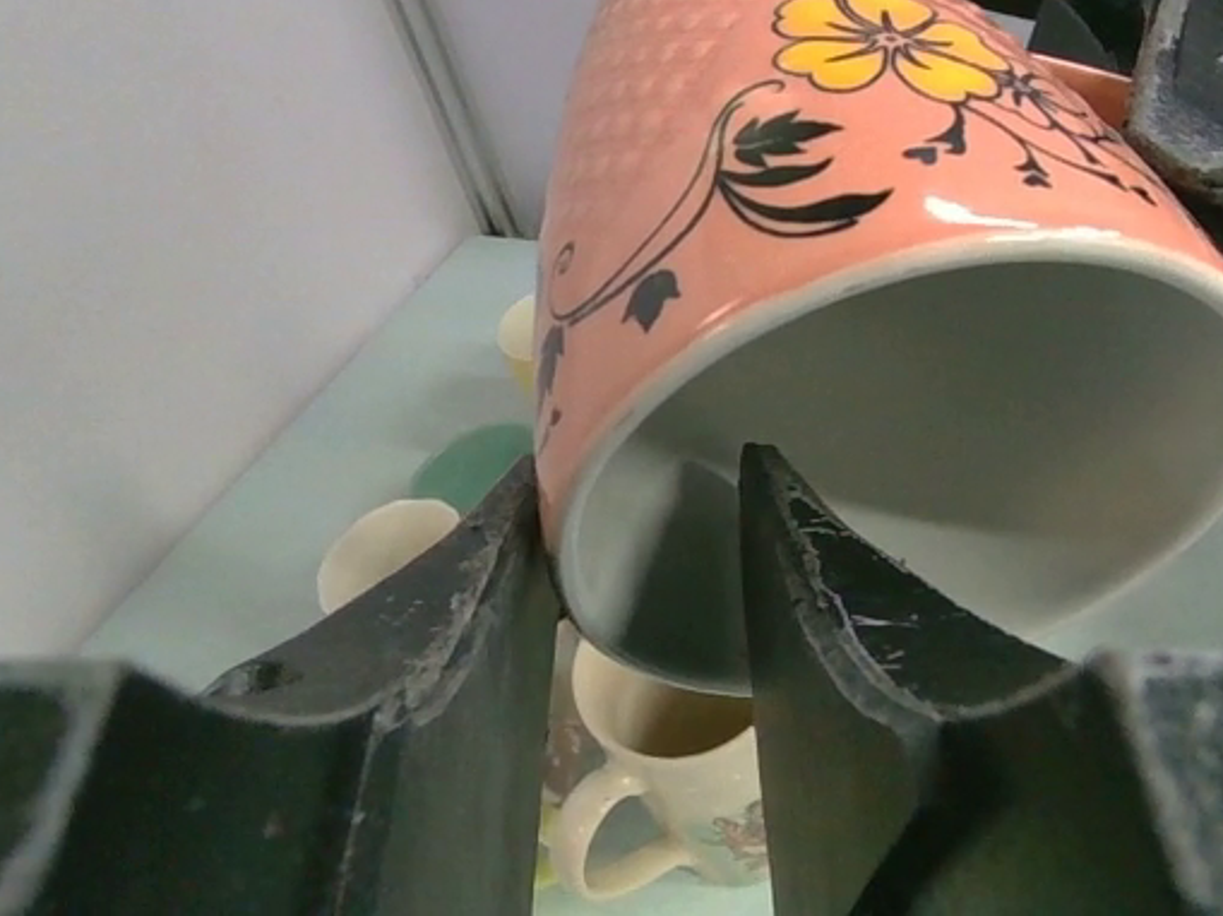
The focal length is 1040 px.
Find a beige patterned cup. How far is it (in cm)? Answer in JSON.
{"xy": [654, 717], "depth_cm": 46.8}
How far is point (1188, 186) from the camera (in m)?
0.135
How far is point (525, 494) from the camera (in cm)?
12.1
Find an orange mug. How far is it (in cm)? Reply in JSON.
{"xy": [880, 277], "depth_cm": 8.7}
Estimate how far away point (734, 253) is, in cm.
9.3
